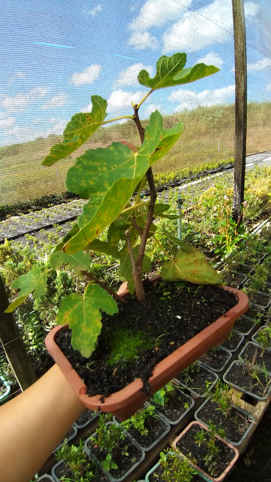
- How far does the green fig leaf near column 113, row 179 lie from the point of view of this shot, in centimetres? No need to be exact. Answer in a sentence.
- The depth of the green fig leaf near column 113, row 179 is 32 centimetres.
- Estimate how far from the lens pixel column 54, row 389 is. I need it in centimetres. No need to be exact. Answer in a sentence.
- The z-distance from the camera to pixel column 54, row 389 is 42 centimetres.
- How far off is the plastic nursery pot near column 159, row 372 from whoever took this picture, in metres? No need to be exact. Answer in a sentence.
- From where the picture was taken, the plastic nursery pot near column 159, row 372 is about 0.38 metres away.
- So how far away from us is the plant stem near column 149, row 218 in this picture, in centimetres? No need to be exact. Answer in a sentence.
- The distance from the camera to the plant stem near column 149, row 218 is 39 centimetres.
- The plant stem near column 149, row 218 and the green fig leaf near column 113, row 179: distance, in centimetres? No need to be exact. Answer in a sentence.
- In the real scene, the plant stem near column 149, row 218 and the green fig leaf near column 113, row 179 are separated by 9 centimetres, point to point.
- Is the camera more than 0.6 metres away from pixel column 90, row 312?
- Nope.
